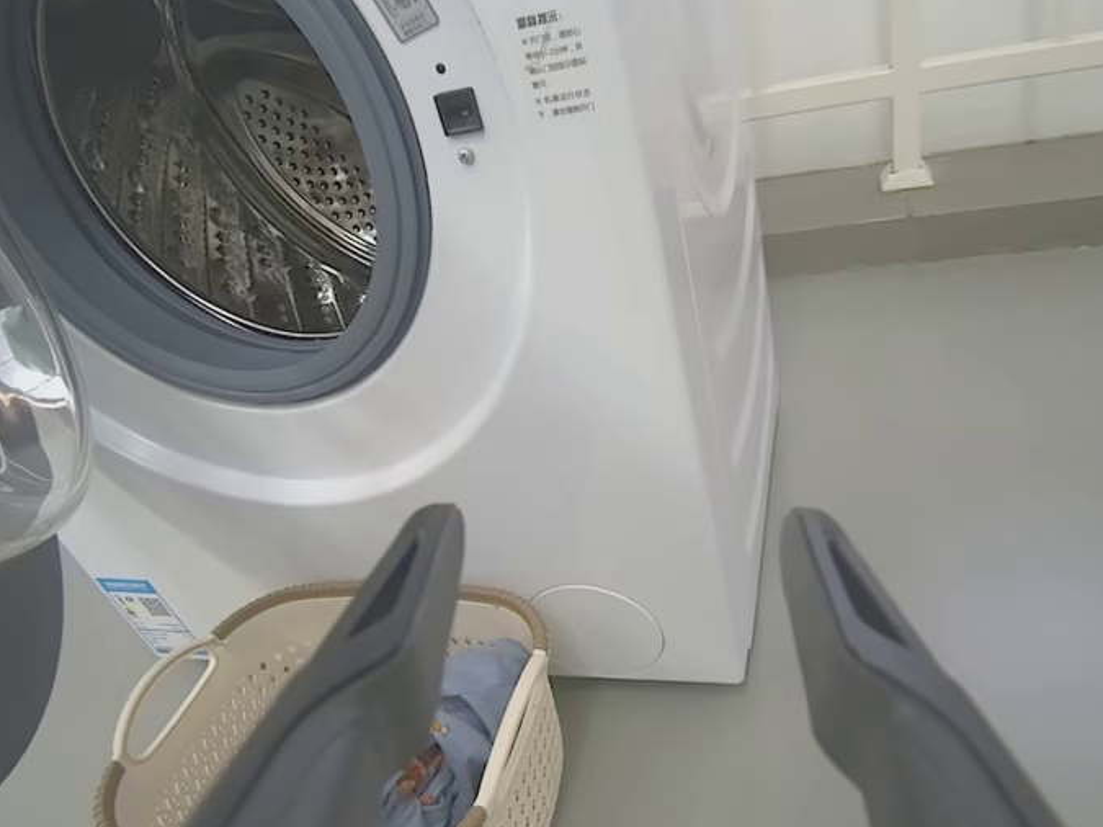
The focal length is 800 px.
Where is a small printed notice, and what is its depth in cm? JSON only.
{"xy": [551, 38], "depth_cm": 34.7}
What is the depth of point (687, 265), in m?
0.419
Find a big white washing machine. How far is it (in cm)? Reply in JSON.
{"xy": [427, 234], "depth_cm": 44.2}
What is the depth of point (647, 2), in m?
0.368
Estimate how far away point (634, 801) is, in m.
0.537
